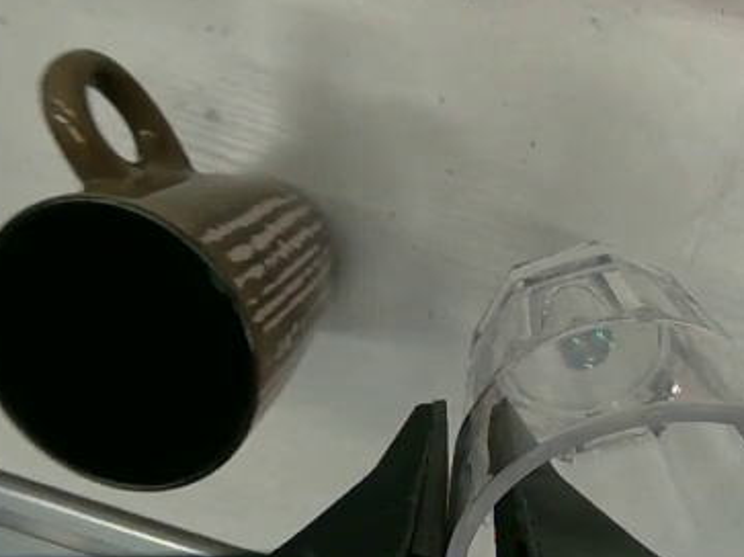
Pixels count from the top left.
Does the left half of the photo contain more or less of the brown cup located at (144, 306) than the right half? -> more
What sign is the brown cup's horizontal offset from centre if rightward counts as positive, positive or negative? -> negative
